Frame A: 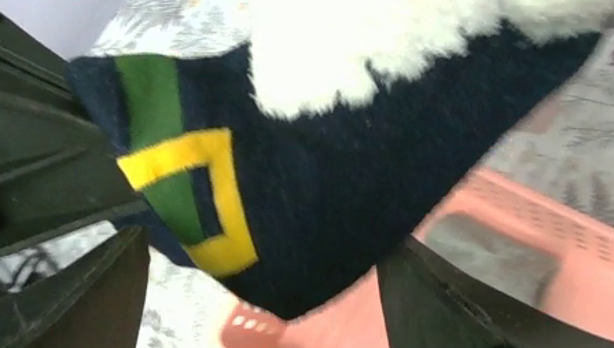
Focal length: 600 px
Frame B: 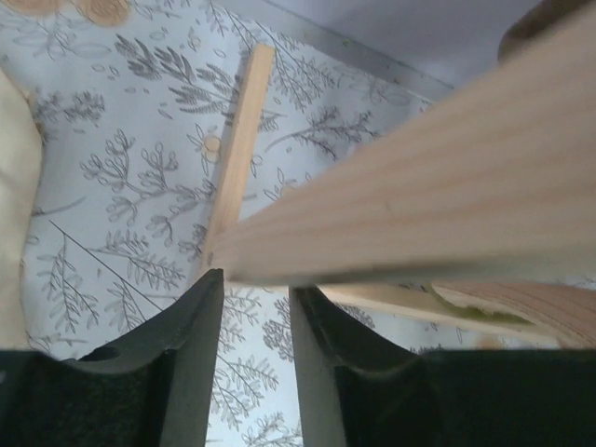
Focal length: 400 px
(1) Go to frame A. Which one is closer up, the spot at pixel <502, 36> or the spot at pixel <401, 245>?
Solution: The nearer one is the spot at pixel <502, 36>.
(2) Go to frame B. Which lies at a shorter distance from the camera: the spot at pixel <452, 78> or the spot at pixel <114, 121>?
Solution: Looks like the spot at pixel <114, 121>.
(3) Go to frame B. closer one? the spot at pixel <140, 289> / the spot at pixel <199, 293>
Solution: It's the spot at pixel <199, 293>.
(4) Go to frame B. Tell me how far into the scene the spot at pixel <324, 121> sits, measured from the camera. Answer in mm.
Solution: It's 274 millimeters away.
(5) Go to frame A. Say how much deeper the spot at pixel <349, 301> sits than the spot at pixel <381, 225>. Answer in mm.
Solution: Around 369 millimeters, I think.
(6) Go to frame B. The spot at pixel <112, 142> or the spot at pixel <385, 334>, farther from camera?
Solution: I think the spot at pixel <385, 334>.
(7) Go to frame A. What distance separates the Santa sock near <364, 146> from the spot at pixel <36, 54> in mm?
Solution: Roughly 107 millimeters in a straight line.
